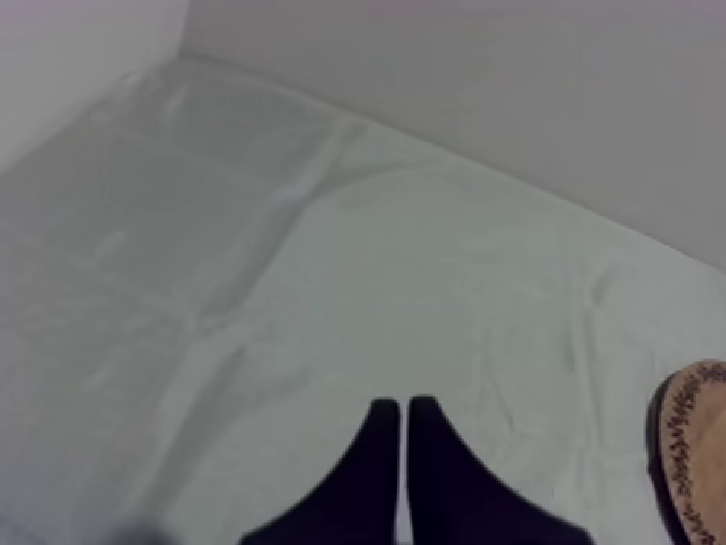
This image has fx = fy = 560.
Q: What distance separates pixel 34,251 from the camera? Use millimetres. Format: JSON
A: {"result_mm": 356}
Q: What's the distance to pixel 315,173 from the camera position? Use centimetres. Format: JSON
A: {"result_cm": 49.8}
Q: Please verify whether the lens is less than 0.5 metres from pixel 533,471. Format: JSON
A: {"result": true}
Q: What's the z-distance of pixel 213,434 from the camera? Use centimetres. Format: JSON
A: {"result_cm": 29.4}
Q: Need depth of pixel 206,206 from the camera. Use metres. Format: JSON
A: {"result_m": 0.432}
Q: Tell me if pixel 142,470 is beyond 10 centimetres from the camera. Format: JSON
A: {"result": true}
